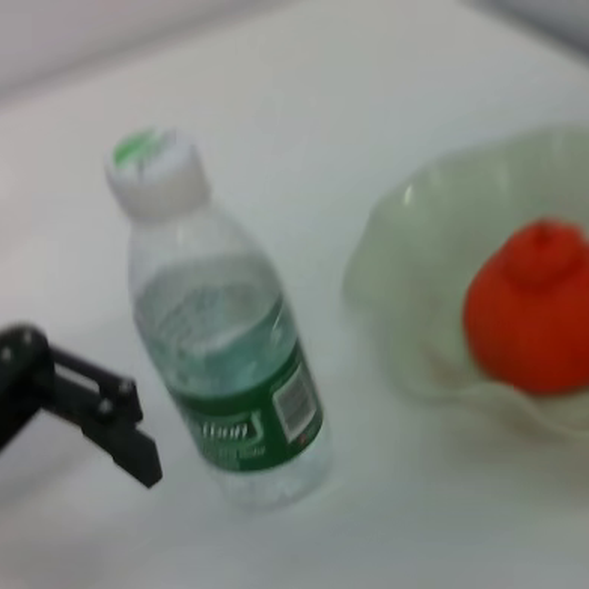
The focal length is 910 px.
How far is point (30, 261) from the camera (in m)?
0.573
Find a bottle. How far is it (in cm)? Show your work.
Position in the image: (223, 354)
Edges: (146, 351), (282, 283)
Size in the image = sqrt((282 - 146)^2 + (351 - 283)^2) = 152 px
Real size ≈ 5.8 cm
Distance from the camera = focal length * real size / size in the image = 910 * 5.8 / 152 = 34.7 cm
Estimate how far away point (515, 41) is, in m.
0.709
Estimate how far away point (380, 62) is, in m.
0.711
